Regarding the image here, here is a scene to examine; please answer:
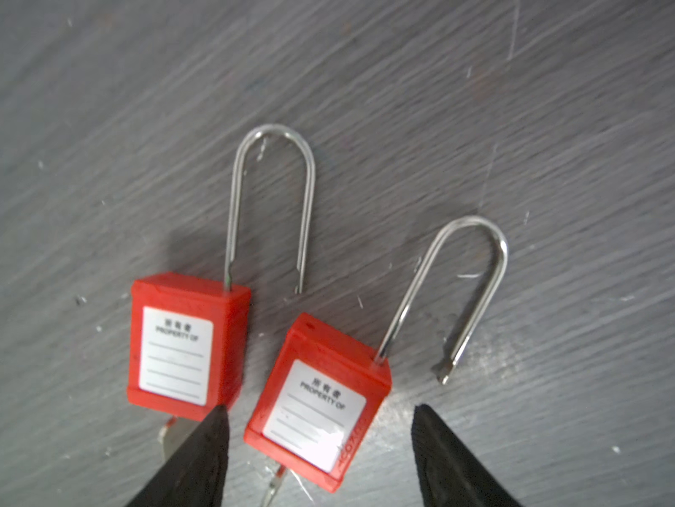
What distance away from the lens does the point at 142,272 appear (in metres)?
0.120

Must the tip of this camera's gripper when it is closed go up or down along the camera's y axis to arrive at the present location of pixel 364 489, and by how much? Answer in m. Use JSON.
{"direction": "down", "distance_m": 0.045}

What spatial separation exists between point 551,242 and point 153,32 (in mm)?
165

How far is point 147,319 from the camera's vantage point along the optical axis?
100mm

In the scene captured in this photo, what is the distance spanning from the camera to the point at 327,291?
0.372 feet

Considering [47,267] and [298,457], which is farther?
[47,267]

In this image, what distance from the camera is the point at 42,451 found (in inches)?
5.45

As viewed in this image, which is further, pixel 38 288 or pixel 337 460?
pixel 38 288

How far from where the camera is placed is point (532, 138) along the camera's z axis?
0.100 meters

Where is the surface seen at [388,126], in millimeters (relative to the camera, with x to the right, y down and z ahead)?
(18, -43, 103)

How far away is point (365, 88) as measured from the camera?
10.3cm

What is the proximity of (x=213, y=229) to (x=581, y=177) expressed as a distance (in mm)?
135

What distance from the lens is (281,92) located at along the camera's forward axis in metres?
0.105

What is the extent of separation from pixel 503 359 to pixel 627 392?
0.042 metres

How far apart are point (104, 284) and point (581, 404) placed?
0.654 ft

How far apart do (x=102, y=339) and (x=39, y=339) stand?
0.035 meters

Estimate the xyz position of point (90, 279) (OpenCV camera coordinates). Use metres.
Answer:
(-0.112, 0.011, 0.123)

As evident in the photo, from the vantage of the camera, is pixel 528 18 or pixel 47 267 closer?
pixel 528 18

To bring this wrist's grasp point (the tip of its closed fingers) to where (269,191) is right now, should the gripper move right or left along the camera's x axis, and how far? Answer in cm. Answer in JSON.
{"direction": "left", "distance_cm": 2.1}

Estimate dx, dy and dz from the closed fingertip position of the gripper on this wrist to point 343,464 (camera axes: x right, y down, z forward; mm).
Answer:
(8, 19, 7)

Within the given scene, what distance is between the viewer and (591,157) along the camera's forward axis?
9.9 centimetres

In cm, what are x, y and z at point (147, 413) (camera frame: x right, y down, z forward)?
(-9.0, 7.1, 12.9)

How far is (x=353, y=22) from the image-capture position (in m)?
0.100

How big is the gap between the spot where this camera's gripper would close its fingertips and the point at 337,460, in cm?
2.0

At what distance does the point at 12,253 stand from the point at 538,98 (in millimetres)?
226
